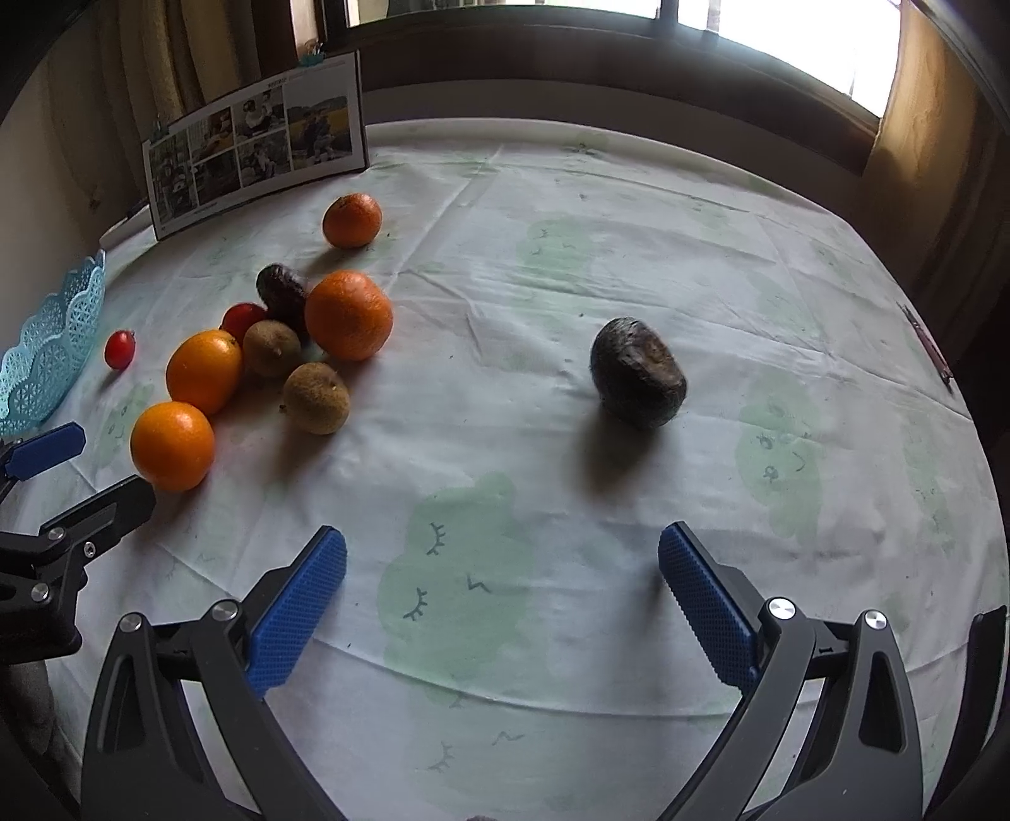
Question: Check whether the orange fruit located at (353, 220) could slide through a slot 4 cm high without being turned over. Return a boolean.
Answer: True

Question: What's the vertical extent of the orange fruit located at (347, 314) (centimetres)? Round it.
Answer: Its top is 3 cm up.

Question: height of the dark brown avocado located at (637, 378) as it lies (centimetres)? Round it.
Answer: It stands 3 cm high.

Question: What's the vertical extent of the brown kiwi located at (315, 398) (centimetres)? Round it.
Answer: It's 2 cm tall.

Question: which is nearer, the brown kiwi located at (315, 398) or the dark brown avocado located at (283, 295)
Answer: Pretty sure it's the brown kiwi.

